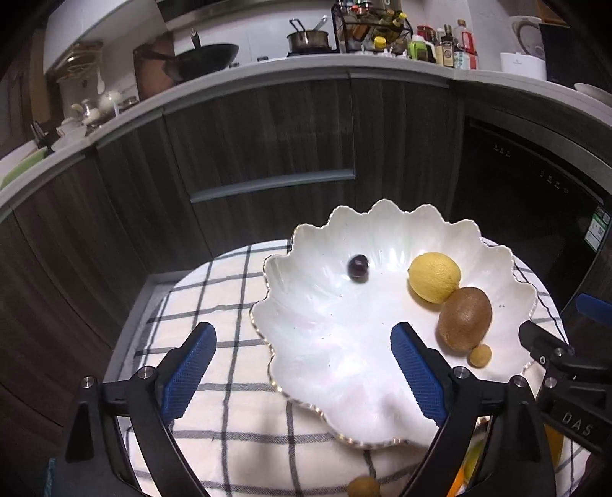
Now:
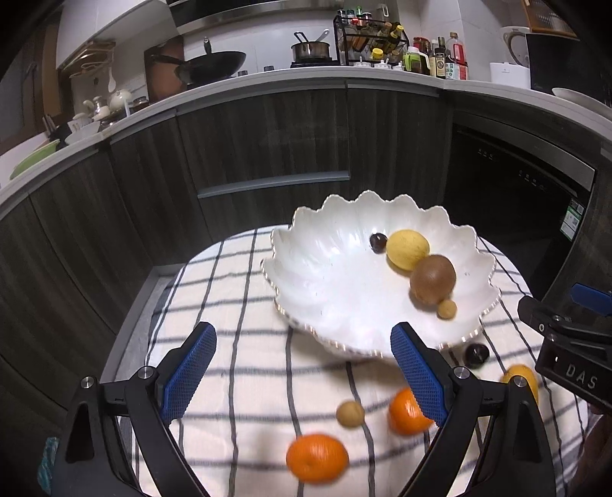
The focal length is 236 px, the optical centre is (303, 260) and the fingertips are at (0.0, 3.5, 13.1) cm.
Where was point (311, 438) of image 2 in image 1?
out of view
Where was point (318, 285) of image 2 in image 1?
[325, 325]
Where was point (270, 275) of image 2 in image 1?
[260, 322]
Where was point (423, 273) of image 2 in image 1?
[456, 314]
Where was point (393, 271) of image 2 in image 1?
[416, 304]
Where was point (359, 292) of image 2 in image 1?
[376, 334]
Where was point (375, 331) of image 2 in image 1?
[396, 397]
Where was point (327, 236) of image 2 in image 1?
[335, 259]
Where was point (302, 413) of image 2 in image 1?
[307, 488]
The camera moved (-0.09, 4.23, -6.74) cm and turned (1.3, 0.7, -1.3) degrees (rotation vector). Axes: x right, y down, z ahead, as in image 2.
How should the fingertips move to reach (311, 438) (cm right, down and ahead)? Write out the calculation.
In image 1: out of view, so can't triangulate
Depth by eye ≈ 14.0 cm
Right of the camera ≈ 0.6 cm
Down from the camera ≈ 13.4 cm
Offset = (right, down, depth) - fingertips = (0.6, 13.4, 14.0) - (0.0, 3.5, 13.1) = (0.6, 9.9, 0.9) cm
Is that point where the fingertips would close? no
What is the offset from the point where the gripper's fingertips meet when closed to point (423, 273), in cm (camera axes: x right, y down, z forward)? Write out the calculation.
In image 1: (456, 314)
Lens distortion: too large to triangulate
Depth by eye ≈ 24.7 cm
Right of the camera ≈ 13.8 cm
Down from the camera ≈ 1.5 cm
Offset = (right, down, depth) - fingertips = (13.8, 1.5, 24.7) - (0.0, 3.5, 13.1) = (13.8, -2.0, 11.6) cm
Is that point where the fingertips would close? no
